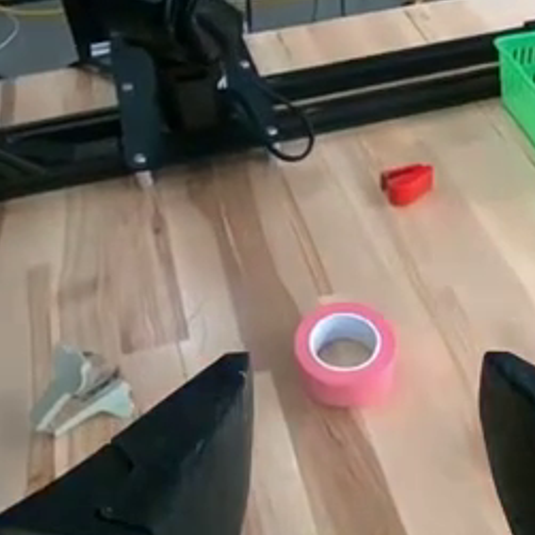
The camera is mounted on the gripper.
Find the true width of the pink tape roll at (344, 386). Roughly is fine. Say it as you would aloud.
Two inches.
